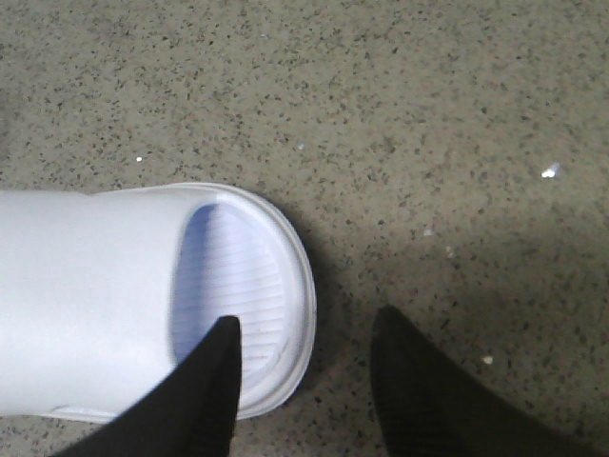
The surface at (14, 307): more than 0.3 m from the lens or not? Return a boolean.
false
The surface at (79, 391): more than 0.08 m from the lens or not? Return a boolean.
true
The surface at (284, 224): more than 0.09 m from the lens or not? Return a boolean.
true
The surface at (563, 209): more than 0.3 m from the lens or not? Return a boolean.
false
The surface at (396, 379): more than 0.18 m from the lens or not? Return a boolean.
false
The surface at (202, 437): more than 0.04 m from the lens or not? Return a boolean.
true
